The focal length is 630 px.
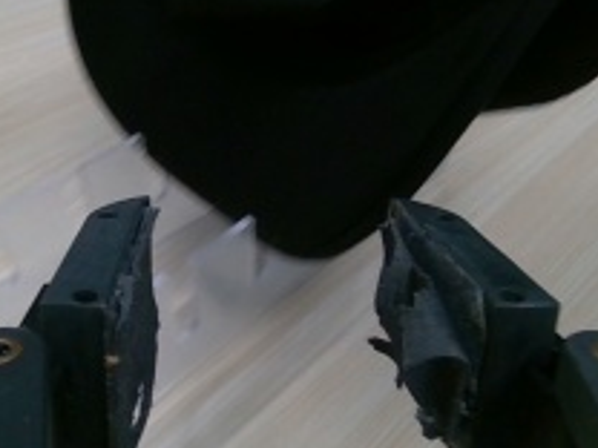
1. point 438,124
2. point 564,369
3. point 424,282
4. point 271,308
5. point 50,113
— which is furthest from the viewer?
point 50,113

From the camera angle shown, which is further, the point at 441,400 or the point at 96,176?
the point at 96,176

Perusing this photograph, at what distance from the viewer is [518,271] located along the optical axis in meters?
0.09

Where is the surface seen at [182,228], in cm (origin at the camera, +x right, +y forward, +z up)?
(-5.9, 31.2, -0.2)

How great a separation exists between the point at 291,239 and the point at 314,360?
6.3 cm

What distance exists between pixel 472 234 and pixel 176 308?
14.4 centimetres

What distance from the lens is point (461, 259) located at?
0.09 metres

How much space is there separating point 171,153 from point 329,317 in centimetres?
10.2

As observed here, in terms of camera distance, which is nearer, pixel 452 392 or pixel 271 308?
pixel 452 392

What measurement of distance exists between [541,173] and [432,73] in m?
0.22

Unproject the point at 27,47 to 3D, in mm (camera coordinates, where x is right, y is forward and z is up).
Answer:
(-192, 419, 125)

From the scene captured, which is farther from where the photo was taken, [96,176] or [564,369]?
[96,176]

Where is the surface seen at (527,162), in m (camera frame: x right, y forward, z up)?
(0.131, 0.383, 0.036)

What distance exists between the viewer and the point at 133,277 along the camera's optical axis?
0.09 m

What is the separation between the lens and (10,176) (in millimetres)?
326

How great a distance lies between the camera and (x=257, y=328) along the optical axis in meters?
0.28

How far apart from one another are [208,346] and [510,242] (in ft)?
0.55

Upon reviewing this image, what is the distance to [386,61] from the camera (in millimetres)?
187

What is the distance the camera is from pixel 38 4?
465mm

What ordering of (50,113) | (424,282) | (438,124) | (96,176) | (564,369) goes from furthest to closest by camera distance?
1. (50,113)
2. (96,176)
3. (438,124)
4. (424,282)
5. (564,369)

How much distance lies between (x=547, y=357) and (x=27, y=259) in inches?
7.97

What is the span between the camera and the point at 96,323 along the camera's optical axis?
73mm

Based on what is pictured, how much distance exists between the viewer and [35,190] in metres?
0.22
